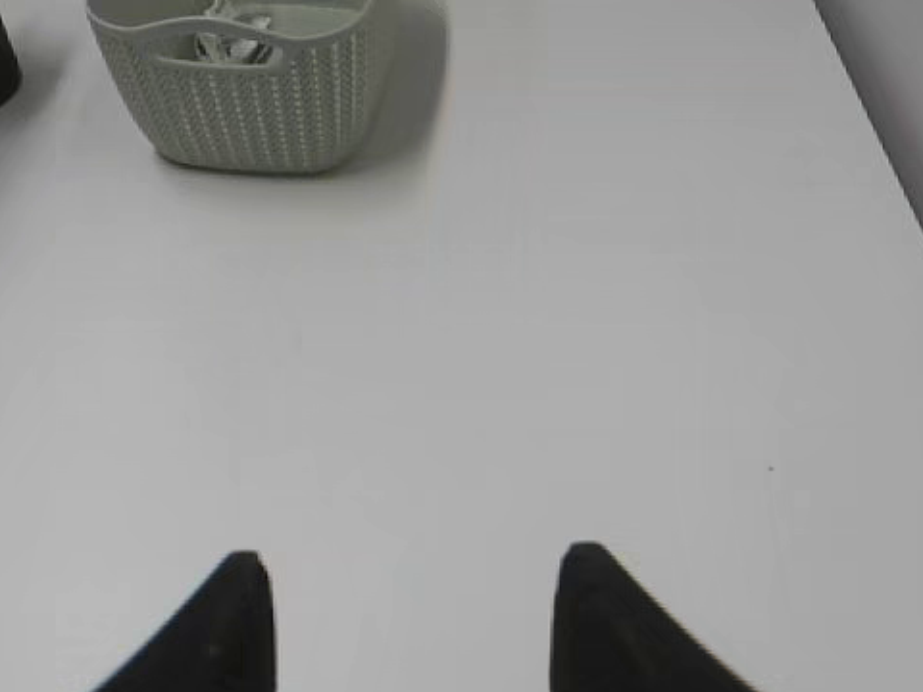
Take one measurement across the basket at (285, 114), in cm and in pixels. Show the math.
Physical span ≈ 13.8 cm
Edge pixels: (118, 85), (381, 85)
Apparent span = 381 − 118 = 263 px
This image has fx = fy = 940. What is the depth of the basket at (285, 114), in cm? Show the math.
Distance = focal length × physical span ÷ apparent span = 940 × 13.8 ÷ 263 = 49.3 cm
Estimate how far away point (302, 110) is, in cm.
48.5
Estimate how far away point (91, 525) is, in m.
0.386
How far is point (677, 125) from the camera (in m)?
0.548
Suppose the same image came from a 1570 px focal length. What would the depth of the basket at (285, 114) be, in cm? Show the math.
Distance = focal length × physical span ÷ apparent span = 1570 × 13.8 ÷ 263 = 82.4 cm
